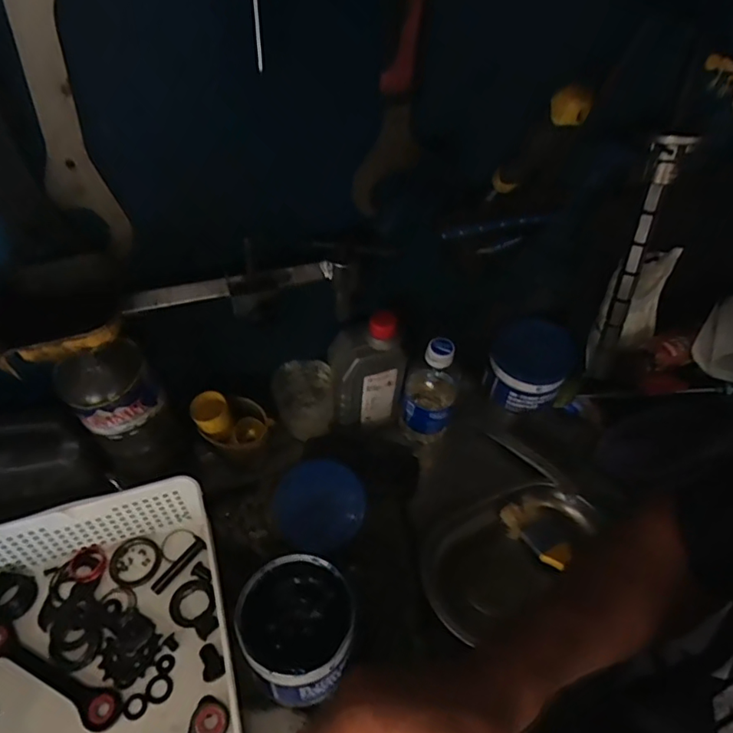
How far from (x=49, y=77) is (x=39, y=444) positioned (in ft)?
1.009

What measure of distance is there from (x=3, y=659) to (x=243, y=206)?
0.470 m

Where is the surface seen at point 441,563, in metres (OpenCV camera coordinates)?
(0.082, 0.215, 0.597)

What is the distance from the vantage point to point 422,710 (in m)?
0.275

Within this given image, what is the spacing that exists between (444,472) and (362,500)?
0.111m

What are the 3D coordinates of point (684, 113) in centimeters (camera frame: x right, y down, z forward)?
(30.3, -24.1, 52.1)

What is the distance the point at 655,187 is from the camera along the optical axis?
527mm

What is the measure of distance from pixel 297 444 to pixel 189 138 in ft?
1.255

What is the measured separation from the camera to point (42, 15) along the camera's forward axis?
338 mm

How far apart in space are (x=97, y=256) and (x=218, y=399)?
0.213m

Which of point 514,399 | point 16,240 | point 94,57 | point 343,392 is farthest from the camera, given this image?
point 514,399

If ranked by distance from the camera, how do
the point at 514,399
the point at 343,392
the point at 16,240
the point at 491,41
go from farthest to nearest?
the point at 514,399
the point at 343,392
the point at 491,41
the point at 16,240

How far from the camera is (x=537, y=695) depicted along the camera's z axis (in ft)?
0.982

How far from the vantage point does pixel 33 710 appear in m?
0.477

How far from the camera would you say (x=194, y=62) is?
0.385 m

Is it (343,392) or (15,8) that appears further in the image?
(343,392)

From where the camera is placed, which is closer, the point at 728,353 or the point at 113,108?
the point at 113,108

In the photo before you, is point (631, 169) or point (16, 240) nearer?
point (16, 240)

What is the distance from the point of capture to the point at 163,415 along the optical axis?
0.543 metres

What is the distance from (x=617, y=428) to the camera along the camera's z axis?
661 millimetres

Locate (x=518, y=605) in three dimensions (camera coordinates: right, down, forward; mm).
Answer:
(160, 251, 573)

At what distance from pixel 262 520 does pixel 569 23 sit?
0.537 m

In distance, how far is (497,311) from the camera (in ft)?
2.207
